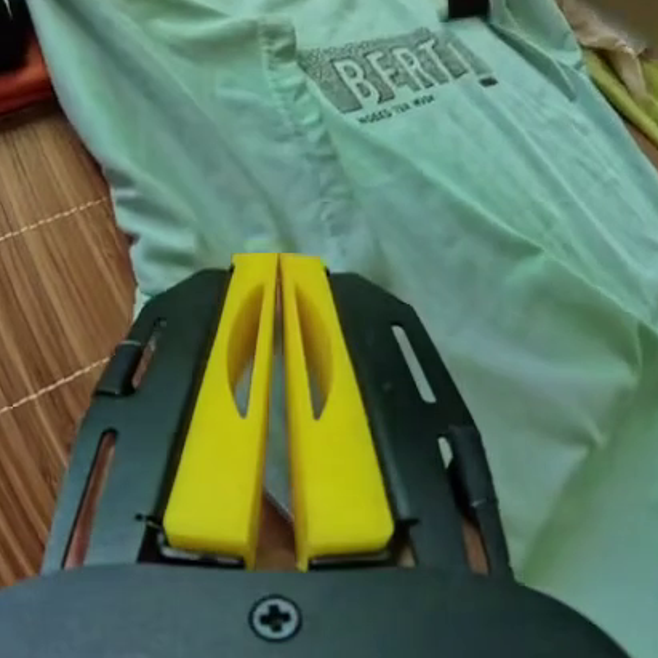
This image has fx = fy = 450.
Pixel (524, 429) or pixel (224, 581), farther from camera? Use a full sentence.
Of pixel (524, 429) and pixel (224, 581), the one farther from the camera is pixel (524, 429).
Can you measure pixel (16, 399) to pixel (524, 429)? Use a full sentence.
Pixel (16, 399) and pixel (524, 429) are 21.6 cm apart.
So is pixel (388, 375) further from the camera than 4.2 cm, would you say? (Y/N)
Y
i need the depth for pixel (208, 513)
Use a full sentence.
The distance from the camera to pixel (208, 513) is 6.6 cm.
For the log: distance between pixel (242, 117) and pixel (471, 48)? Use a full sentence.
From pixel (242, 117) to pixel (471, 48) it is 23.9 cm.
